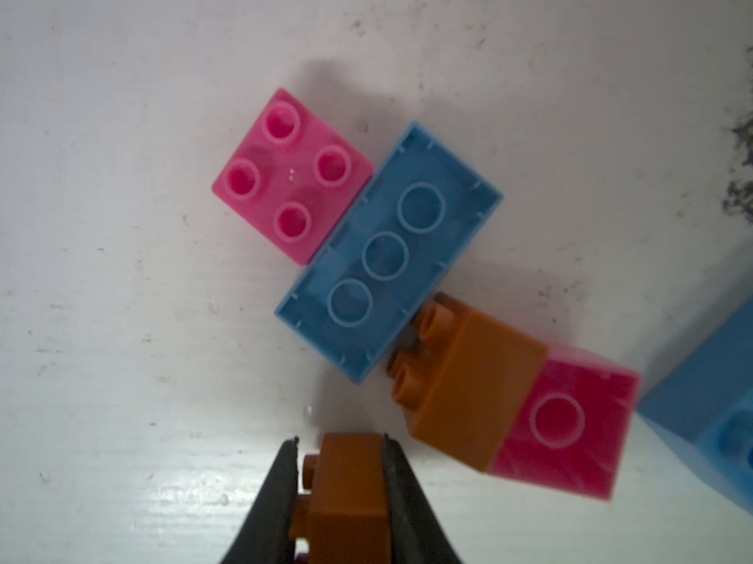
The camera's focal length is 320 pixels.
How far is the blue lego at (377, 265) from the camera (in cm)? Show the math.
Real span ≈ 6.3 cm
Endpoints: (316, 347), (458, 159)
Apparent span = √((458 − 316)² + (347 − 159)²) = 236 px
Distance from the camera = focal length × real span / apparent span = 320 × 6.3 / 236 = 8.5 cm
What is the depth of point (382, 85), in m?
0.10
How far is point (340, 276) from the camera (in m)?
0.09
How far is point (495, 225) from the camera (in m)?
0.10
